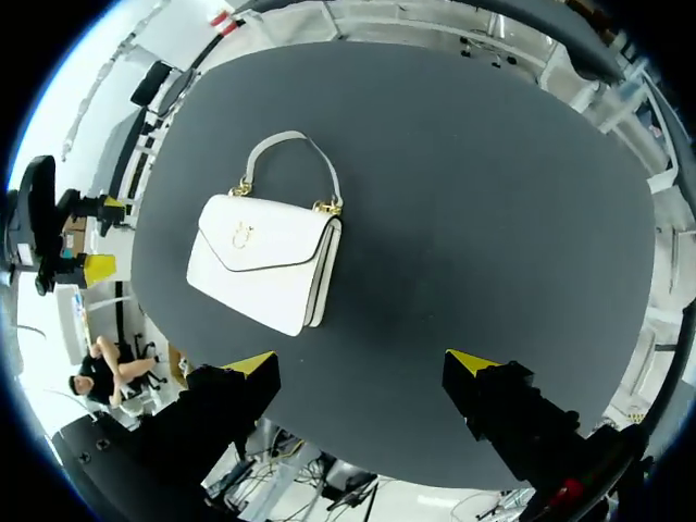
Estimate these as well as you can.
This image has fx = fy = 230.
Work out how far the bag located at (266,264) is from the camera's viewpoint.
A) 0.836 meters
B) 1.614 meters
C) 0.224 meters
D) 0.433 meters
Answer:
C)
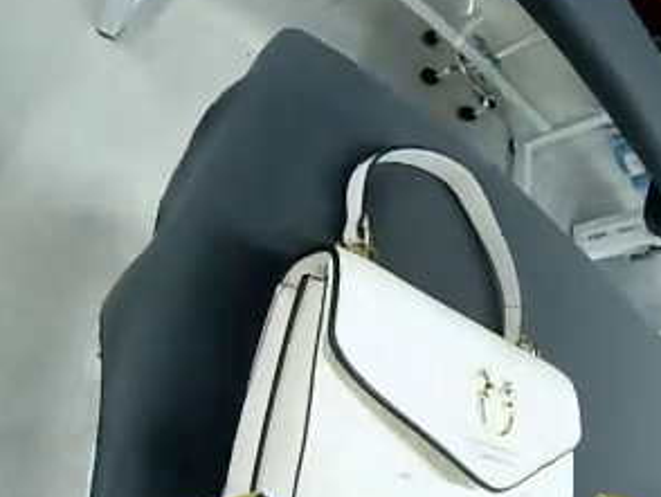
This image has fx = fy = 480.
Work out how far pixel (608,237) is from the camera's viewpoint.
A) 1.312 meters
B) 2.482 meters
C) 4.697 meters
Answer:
A)
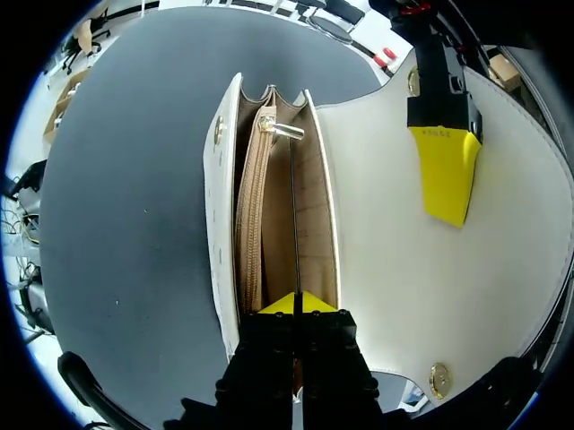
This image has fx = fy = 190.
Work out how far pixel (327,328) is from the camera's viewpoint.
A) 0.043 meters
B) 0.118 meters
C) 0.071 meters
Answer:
C)
